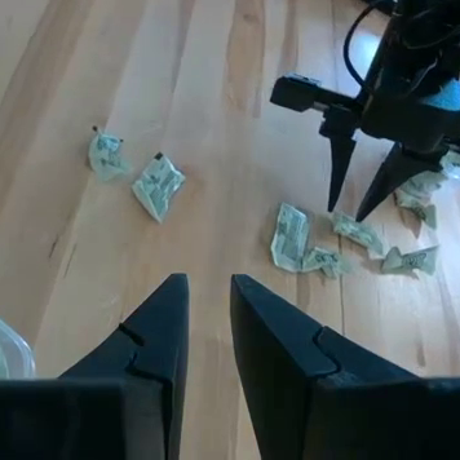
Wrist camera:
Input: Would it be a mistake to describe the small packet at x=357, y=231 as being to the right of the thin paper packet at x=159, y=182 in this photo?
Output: No
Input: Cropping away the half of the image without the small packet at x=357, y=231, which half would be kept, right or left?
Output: Right
